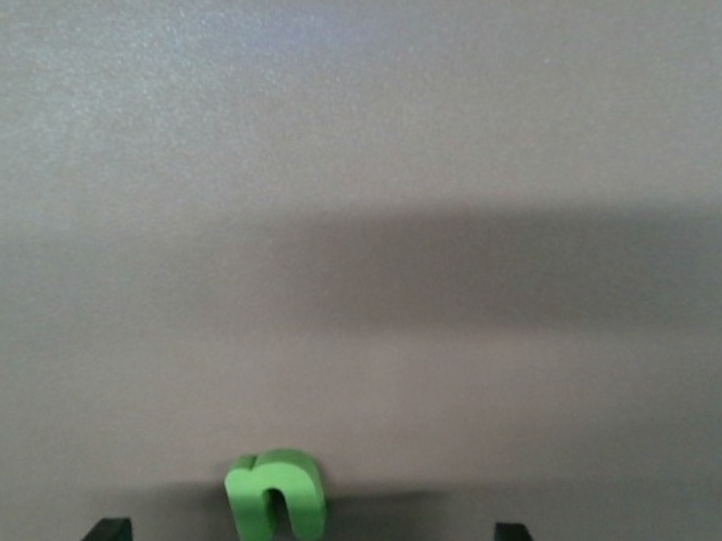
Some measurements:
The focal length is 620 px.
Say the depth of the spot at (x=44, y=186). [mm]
About 156 millimeters
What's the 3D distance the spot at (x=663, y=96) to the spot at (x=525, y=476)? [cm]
About 10.0 centimeters
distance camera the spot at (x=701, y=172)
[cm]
About 14.9 centimeters
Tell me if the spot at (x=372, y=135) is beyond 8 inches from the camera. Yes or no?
No
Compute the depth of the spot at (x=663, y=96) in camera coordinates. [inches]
About 5.8 inches
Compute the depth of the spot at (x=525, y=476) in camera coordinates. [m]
About 0.163 meters
